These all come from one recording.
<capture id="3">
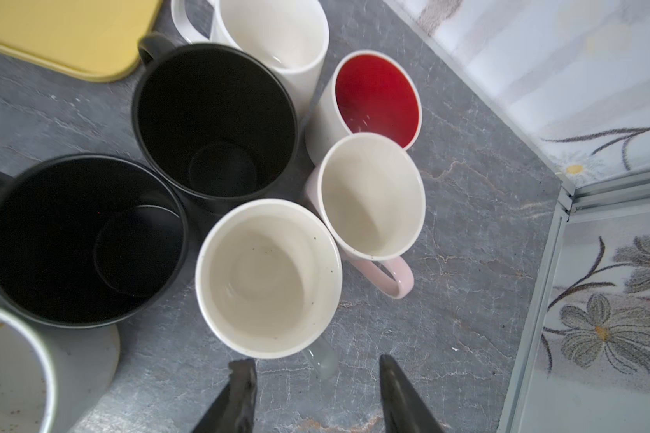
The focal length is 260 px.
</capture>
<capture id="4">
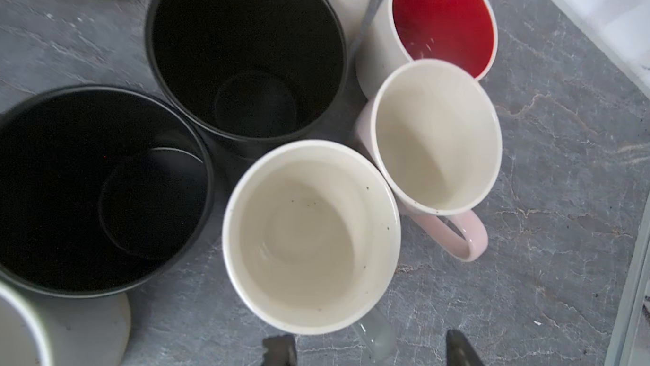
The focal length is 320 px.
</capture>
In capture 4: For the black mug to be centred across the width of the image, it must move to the right.
